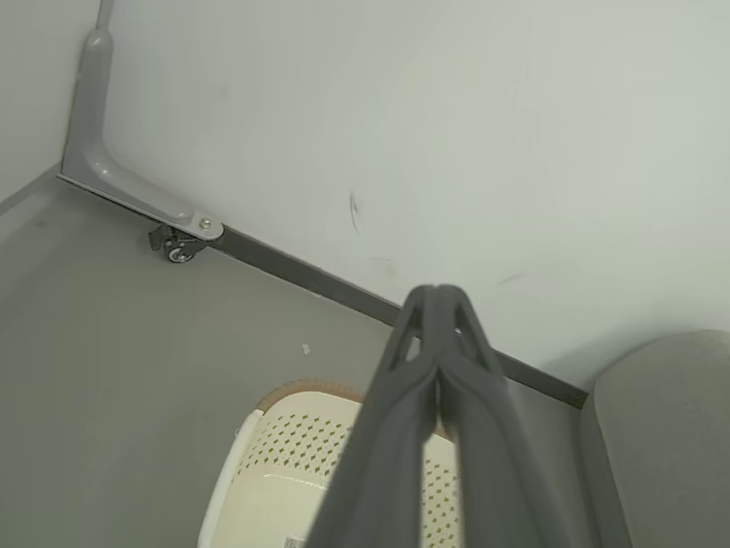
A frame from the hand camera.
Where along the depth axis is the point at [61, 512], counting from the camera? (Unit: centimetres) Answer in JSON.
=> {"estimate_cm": 46.9}
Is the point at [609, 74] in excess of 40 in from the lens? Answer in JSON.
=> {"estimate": false}
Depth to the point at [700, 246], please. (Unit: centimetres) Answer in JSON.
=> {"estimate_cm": 60.5}
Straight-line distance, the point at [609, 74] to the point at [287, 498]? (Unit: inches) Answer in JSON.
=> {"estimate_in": 23.2}
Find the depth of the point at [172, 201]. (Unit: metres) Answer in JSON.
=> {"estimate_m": 0.656}
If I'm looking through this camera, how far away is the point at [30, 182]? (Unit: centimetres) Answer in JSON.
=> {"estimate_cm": 56.9}
